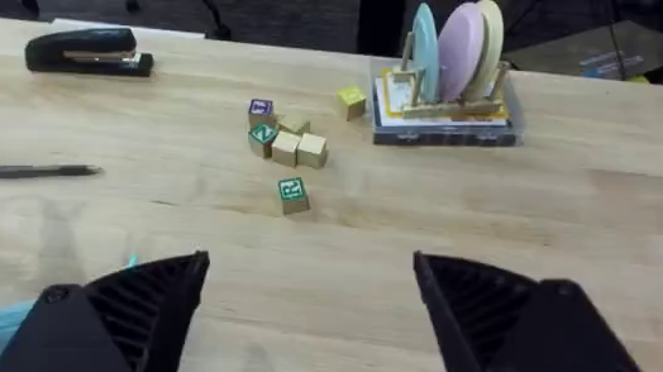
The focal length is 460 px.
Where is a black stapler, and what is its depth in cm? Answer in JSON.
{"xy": [94, 51], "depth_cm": 67.1}
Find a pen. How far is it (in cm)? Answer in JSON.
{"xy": [61, 170], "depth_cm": 59.1}
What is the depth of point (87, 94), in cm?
67.2
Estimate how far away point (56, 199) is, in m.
0.572
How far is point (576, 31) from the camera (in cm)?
213.7
